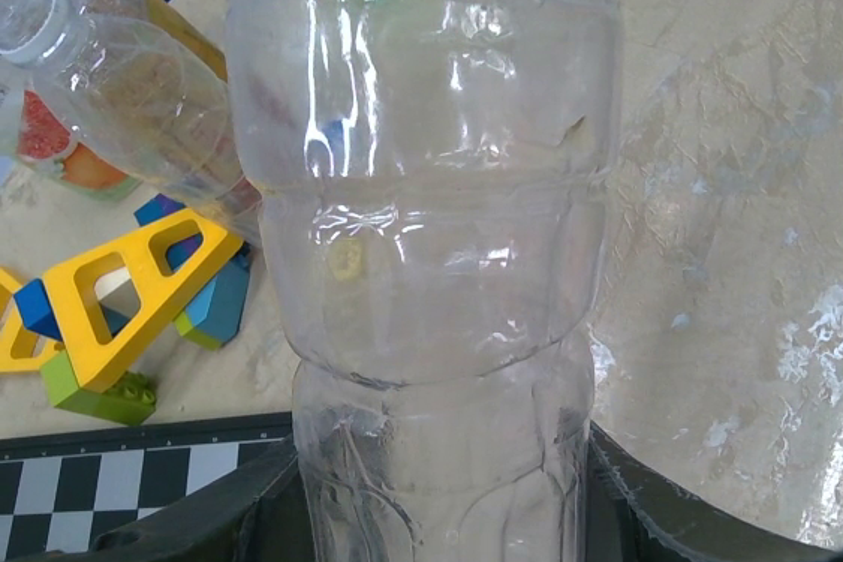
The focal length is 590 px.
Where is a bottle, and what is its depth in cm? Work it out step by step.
Position in the image: (138, 96)
Edges: (98, 153), (168, 36)
Span in the image = sqrt((168 - 98)^2 + (153 - 36)^2) = 136 px
True span: about 5.9 cm
Distance = focal length * true span / span in the image = 590 * 5.9 / 136 = 25.6 cm
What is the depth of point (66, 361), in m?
0.347
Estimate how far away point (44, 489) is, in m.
0.381
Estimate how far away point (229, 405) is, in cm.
37.8
